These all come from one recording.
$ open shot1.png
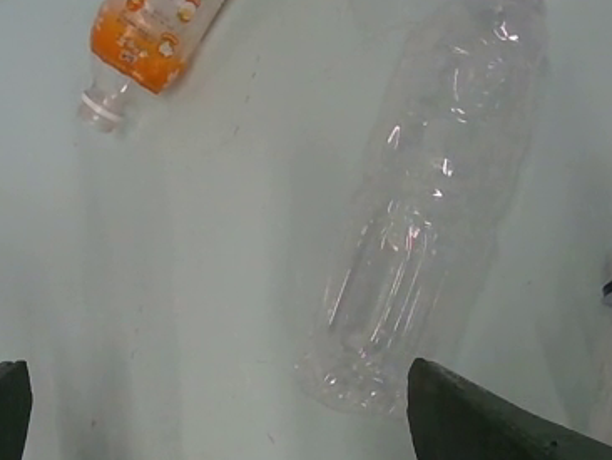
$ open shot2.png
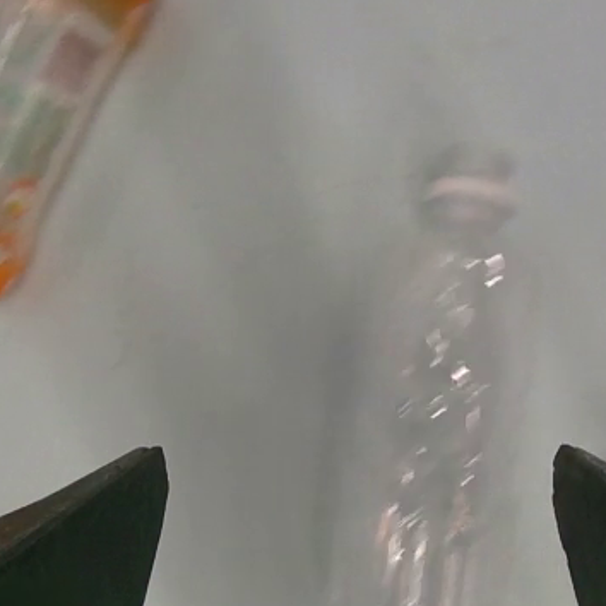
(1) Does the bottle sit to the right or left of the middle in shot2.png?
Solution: left
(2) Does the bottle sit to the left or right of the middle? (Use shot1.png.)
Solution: right
